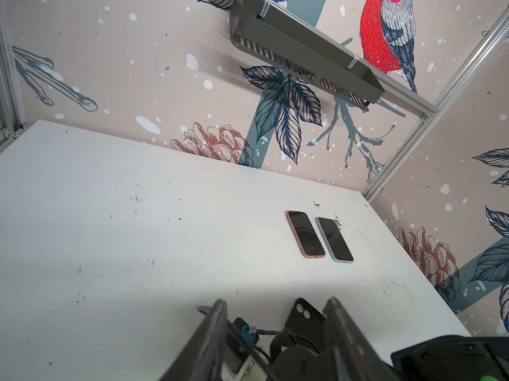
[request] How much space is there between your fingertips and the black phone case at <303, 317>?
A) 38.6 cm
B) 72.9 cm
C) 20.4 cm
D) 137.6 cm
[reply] A)
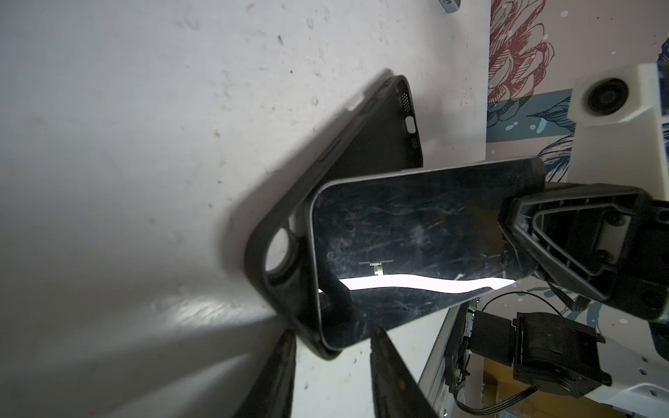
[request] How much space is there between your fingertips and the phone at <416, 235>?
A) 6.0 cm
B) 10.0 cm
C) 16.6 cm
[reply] A)
